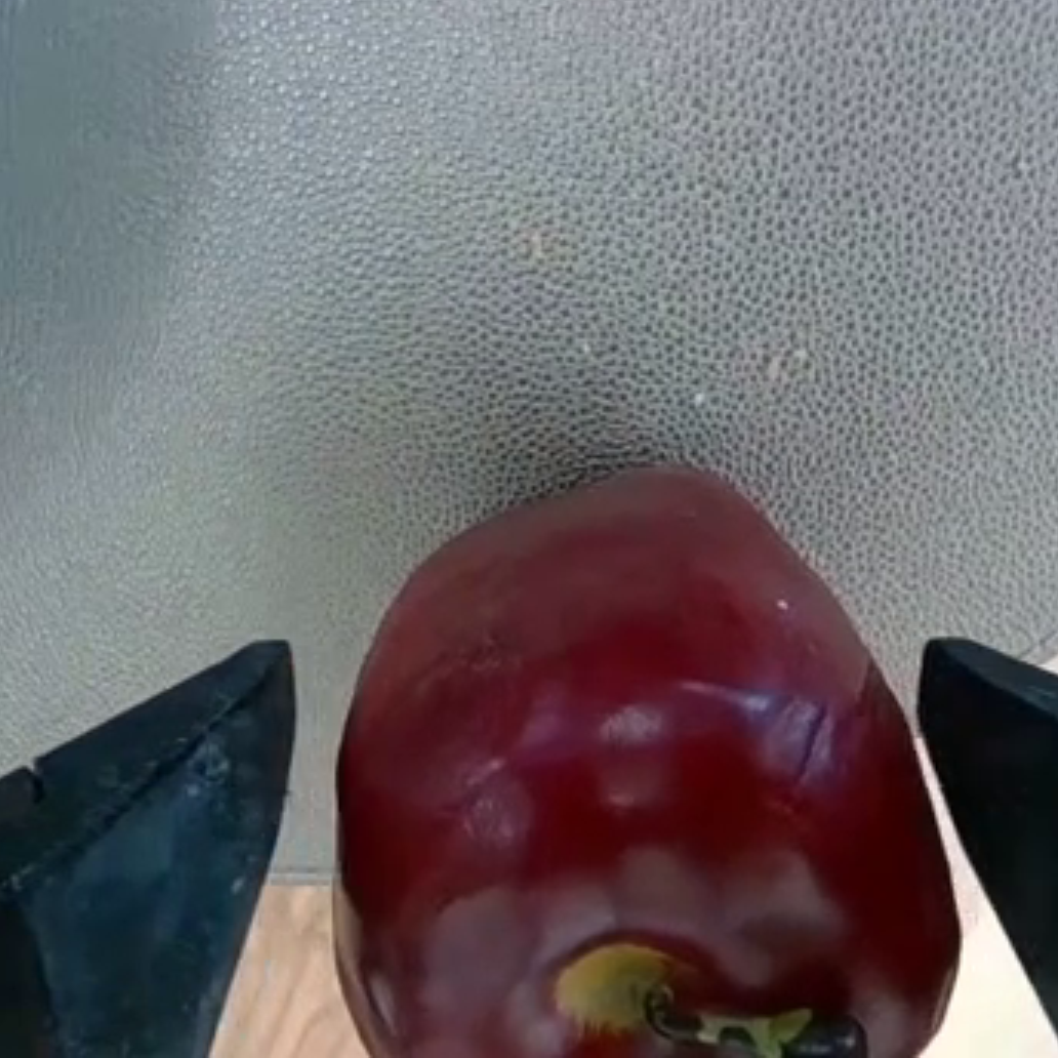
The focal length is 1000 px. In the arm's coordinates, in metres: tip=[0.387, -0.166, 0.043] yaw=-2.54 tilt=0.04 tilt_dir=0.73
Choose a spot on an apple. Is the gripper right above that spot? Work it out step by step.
Apple: at (641, 758)
Spot straight below the gripper: (611, 686)
Error right in the picture ≈ 0.001 m
Error up in the picture ≈ 0.008 m (as if seen from straight overhead; perspective puts the point's pixel below the landing spot)
Picture right, in the arm's axes = (cos(yaw), sin(yaw)) = (cos(-2.54), sin(-2.54)) = (-0.824, -0.566)
Picture up, in the arm's axes = (-sin(yaw), cos(yaw)) = (0.566, -0.824)
Move = error right × picture right + error up × picture up = 0.001 × (-0.824, -0.566) + 0.008 × (0.566, -0.824) = (0.004, -0.007) m
New position = tip + move = (0.387, -0.166) + (0.004, -0.007) = (0.391, -0.173) m
Length of the move = √(0.004² + (-0.007)²) = 0.008 m
Lined up (within 0.02 m)? 0.008 < 0.02, so yes
